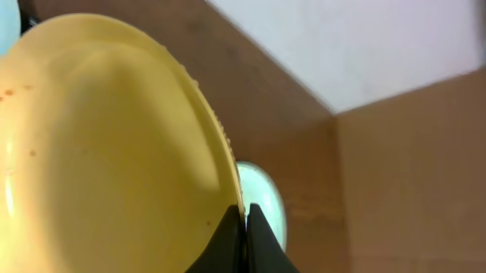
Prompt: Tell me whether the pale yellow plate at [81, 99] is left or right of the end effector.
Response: It's left for the pale yellow plate.

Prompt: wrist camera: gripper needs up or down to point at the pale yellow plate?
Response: Needs to go up.

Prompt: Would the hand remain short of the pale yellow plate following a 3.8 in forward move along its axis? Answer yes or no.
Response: No

